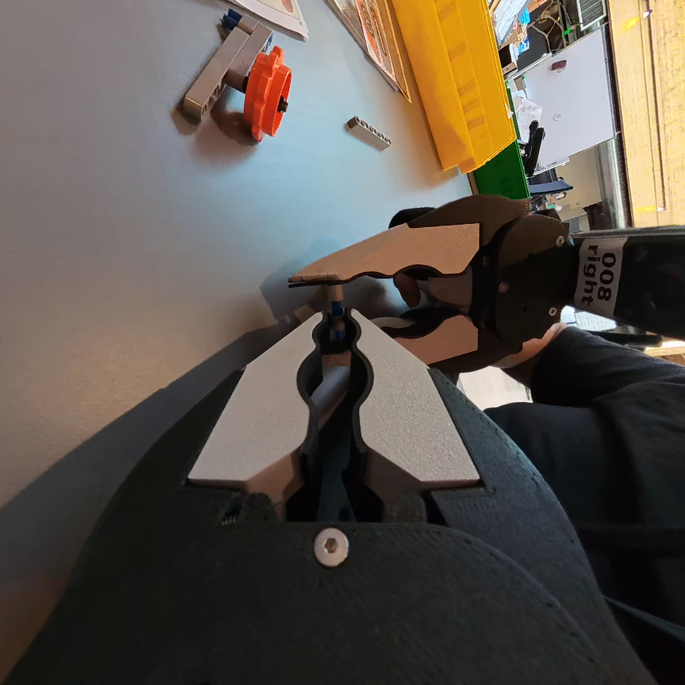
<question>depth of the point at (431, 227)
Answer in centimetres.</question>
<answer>14.8 cm</answer>
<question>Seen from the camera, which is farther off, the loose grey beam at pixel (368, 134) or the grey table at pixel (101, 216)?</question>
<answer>The loose grey beam</answer>
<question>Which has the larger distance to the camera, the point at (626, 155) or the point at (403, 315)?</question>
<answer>The point at (626, 155)</answer>
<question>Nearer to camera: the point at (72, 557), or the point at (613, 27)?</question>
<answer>The point at (72, 557)</answer>
